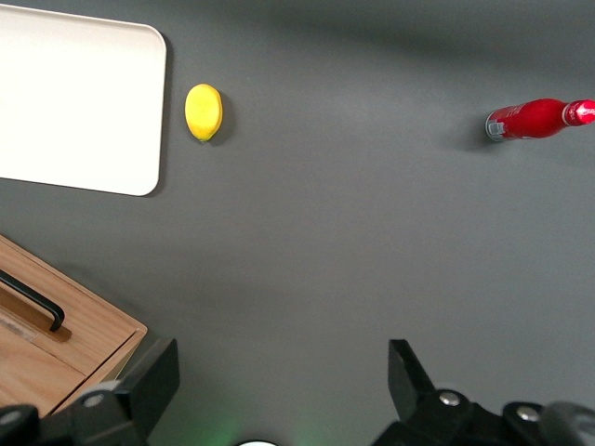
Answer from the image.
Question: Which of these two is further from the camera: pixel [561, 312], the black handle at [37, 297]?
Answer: Pixel [561, 312]

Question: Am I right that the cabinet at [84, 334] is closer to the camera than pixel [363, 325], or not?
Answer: Yes

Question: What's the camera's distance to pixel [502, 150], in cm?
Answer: 59.9 centimeters

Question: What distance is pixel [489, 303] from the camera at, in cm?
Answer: 64.8 centimeters

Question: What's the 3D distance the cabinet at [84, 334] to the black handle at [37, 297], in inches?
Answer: 3.5 inches

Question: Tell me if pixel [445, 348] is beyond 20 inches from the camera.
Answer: Yes

